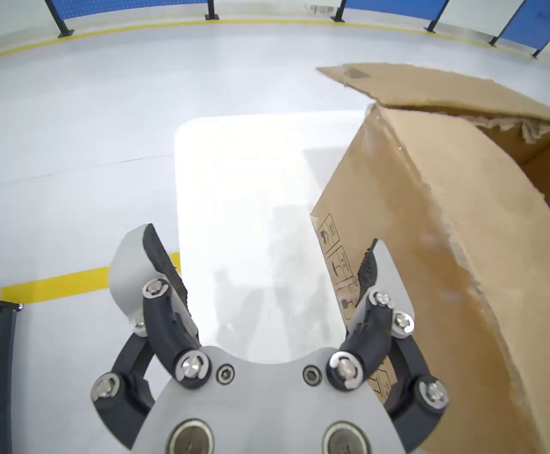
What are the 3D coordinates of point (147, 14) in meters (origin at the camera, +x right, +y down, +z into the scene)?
(-1.133, -2.054, 1.756)

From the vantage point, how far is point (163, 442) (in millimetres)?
45

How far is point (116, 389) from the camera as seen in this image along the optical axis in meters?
0.061

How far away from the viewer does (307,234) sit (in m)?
0.271

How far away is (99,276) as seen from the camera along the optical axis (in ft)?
2.816

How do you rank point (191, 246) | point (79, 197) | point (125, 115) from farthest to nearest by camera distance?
point (125, 115) > point (79, 197) > point (191, 246)

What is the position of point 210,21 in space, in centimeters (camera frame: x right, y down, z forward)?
(-54.8, -205.3, 187.7)

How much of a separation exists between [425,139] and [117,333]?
1053 millimetres

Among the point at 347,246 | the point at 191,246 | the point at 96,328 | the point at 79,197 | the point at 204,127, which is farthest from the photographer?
the point at 79,197

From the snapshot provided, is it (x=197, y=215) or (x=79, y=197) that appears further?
(x=79, y=197)

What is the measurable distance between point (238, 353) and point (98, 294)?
0.932m

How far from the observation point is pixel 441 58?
2177 mm

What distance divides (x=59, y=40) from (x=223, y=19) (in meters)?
1.529

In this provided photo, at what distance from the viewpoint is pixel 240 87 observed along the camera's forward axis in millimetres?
1469

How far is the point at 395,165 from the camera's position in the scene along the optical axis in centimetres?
14.2

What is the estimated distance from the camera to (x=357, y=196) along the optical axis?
7.31 inches

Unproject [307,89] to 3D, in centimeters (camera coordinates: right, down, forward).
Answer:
(31.5, -109.8, 155.4)

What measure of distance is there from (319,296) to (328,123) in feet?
1.017

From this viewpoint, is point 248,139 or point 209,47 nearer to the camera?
point 248,139

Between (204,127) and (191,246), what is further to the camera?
(204,127)

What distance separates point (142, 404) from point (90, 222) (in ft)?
3.949

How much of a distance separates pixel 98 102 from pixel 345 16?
274.6 centimetres

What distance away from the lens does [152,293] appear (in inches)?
3.21
